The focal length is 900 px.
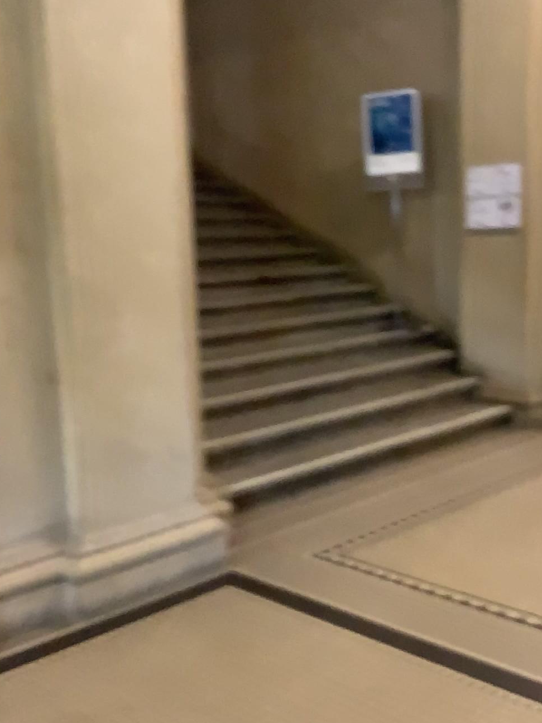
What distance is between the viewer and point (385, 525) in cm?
434

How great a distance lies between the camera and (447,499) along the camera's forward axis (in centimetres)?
466

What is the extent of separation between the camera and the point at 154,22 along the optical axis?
3587mm

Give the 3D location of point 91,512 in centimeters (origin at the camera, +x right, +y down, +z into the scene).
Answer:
(-69, 59, 354)

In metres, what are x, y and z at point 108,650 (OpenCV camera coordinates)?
(-0.56, 1.00, 3.16)

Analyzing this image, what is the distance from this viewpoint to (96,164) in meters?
3.40

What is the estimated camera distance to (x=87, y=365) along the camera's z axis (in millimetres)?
3452

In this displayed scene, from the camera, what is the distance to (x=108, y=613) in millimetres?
3422

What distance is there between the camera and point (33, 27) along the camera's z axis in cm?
328

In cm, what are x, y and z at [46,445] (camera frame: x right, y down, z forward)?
(-85, 32, 348)

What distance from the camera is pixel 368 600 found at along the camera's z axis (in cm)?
347

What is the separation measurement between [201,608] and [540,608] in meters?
1.28

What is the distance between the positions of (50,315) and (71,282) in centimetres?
15

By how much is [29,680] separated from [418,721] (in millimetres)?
1271

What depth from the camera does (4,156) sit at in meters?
3.27
